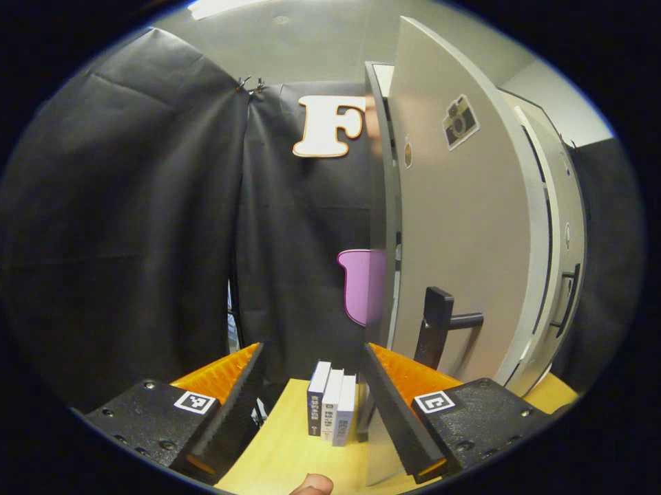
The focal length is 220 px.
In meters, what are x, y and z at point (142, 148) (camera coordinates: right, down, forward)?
(-0.376, -0.236, 0.276)

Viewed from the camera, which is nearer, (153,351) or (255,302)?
(153,351)

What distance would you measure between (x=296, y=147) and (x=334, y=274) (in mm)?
473

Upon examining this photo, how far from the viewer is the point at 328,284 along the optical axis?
67.3cm

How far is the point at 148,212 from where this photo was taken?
1.052 ft

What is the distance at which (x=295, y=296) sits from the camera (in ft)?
2.231

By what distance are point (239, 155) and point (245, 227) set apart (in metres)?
0.268

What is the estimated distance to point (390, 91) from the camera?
282 millimetres

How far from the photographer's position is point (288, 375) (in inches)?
27.49

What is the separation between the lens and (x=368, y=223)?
631 mm

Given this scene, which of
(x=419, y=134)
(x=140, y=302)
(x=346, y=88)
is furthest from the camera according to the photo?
(x=346, y=88)

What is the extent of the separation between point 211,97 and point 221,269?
1.970 feet

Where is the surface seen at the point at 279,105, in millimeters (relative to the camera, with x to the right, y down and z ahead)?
(-172, -592, 631)

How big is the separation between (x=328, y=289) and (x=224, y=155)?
56.5 centimetres

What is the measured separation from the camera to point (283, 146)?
644 millimetres

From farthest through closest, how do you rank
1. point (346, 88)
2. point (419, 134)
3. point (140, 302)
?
point (346, 88) > point (140, 302) > point (419, 134)

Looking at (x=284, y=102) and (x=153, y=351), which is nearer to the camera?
(x=153, y=351)

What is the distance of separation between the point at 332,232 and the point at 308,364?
542mm

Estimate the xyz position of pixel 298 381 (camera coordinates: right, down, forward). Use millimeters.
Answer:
(-116, 606, 714)

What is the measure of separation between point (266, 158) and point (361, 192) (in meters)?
0.334

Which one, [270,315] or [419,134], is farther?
[270,315]

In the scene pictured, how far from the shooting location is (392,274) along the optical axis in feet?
1.004

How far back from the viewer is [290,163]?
0.644 meters
